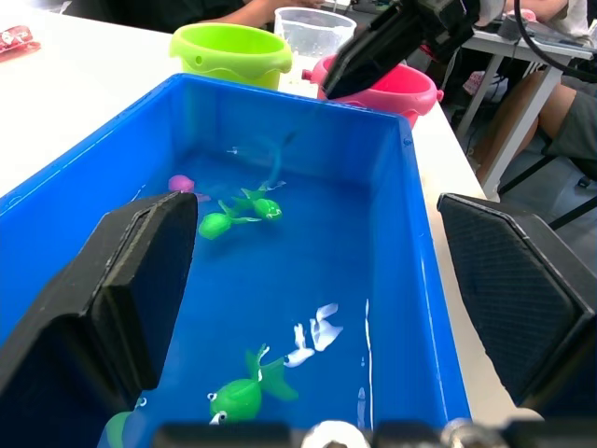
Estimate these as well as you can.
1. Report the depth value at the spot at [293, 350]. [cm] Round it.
19
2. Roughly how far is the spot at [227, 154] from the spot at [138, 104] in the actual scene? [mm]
89
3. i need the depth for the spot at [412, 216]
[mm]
190
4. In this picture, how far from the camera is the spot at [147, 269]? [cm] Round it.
6
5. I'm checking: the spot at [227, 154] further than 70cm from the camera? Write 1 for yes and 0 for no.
0
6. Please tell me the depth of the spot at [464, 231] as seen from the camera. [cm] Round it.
9
